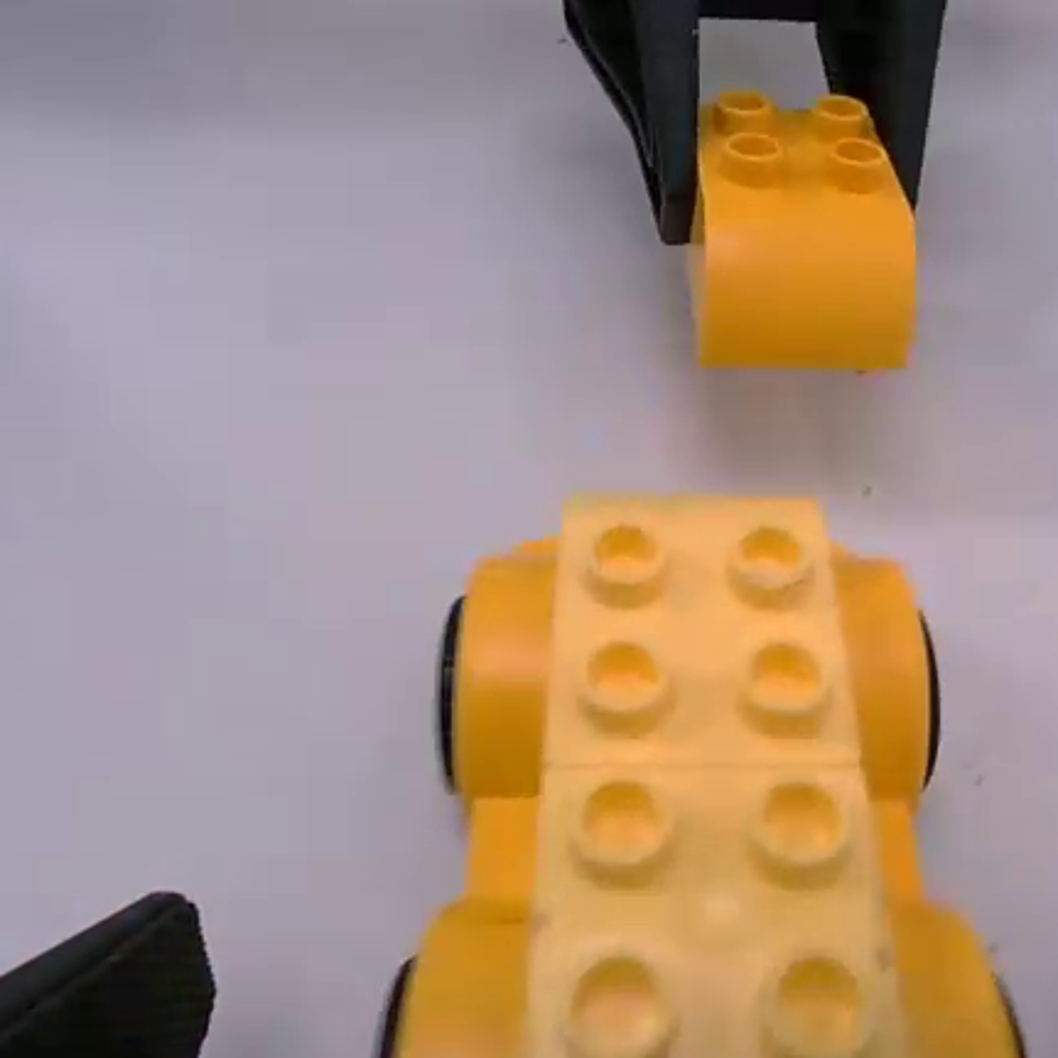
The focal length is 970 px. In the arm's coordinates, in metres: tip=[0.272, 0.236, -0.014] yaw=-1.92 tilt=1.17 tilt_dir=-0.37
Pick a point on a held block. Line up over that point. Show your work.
Held block: pixel (801, 276)
Where the gripper would land: (670, 943)
Offset right in the picture ~ 0.019 m
Offset up in the picture ~ 0.093 m
Picture right, in the arm's axes = (cos(yaw), sin(yaw)) = (cos(-1.92), sin(-1.92)) = (-0.342, -0.940)
Picture up, in the arm's axes = (-sin(yaw), cos(yaw)) = (0.940, -0.342)
Move = offset right * picture right + offset up * picture up = 0.019 * (-0.342, -0.940) + 0.093 * (0.940, -0.342) = (0.081, -0.050) m
New position = tip + move = (0.272, 0.236) + (0.081, -0.050) = (0.353, 0.186) m
Distance to move = sqrt(0.081**2 + (-0.050)**2) = 0.095 m
Lined up to begin with (within 0.02 m)? 0.095 >= 0.02, so no
